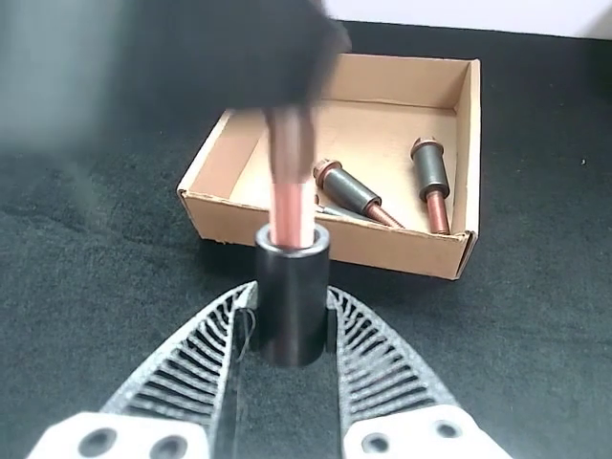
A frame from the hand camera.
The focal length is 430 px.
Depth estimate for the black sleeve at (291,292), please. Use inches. Looks like 4.4 inches.
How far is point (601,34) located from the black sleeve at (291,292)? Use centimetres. Roughly 40.6 centimetres.
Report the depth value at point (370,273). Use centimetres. Estimated at 25.9 centimetres.
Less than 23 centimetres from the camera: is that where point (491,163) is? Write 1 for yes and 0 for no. 0
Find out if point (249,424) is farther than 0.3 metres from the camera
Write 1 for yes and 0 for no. 0
